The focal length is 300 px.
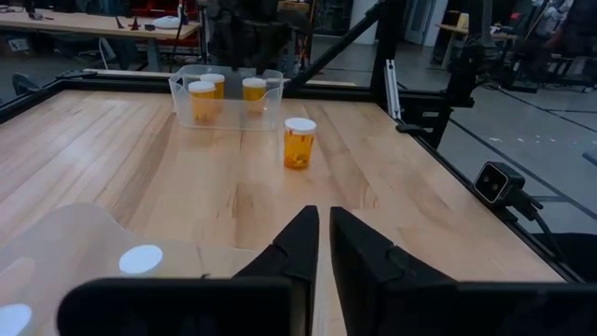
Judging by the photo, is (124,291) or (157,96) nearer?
(124,291)

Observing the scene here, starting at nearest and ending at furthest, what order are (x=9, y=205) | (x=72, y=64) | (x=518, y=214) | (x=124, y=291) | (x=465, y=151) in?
(x=124, y=291) < (x=9, y=205) < (x=518, y=214) < (x=465, y=151) < (x=72, y=64)

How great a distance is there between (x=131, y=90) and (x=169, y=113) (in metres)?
0.167

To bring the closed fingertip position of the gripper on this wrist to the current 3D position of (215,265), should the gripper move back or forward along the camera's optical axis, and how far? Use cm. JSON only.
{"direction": "forward", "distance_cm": 17.9}

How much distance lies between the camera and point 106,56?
2450mm

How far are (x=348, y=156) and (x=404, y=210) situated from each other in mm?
150

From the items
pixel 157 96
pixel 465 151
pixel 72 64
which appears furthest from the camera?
pixel 72 64

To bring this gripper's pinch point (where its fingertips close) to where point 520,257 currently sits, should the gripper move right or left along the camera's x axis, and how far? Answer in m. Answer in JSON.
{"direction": "right", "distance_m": 0.236}

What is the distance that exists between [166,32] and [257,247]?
1948 mm

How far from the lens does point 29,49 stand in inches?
128.31

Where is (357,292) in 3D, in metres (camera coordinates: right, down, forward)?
(0.014, 0.030, 0.075)

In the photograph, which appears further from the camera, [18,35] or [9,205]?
[18,35]

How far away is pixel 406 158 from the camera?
1.715 ft

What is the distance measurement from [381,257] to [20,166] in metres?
0.512

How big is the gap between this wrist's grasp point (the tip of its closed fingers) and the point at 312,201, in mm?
285

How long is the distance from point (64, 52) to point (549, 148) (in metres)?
4.704

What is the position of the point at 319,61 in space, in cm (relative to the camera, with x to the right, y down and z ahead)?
(4.5, -26.5, 72.6)

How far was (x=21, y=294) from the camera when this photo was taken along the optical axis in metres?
0.244

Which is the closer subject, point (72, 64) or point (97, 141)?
point (97, 141)

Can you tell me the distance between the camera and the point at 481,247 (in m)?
0.345

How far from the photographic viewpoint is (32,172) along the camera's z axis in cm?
38.8

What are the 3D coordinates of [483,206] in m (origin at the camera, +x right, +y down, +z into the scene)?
(0.253, 0.049, 0.414)

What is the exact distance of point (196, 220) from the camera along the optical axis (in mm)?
341

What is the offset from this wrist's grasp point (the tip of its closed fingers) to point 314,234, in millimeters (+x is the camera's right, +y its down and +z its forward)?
(-6, -2, -28)

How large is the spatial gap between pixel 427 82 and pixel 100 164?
10.424 ft

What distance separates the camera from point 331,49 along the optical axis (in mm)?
719

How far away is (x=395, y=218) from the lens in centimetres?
37.7
